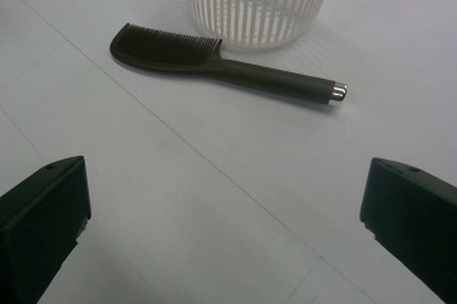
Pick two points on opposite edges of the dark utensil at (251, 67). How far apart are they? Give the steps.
Actual span: about 21.3 cm
Edge pixels: (114, 41), (345, 85)
Span in the image = sqrt((345 - 114)^2 + (85 - 41)^2) = 235 px
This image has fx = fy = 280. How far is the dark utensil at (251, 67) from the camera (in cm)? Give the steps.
Depth = focal length * actual span / span in the image = 280 * 21.3 / 235 = 25.4 cm
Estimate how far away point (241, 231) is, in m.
0.192
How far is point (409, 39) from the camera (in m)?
0.239
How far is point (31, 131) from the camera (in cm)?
24.4
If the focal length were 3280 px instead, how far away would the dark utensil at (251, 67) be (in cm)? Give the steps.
Depth = focal length * actual span / span in the image = 3280 * 21.3 / 235 = 297.3 cm
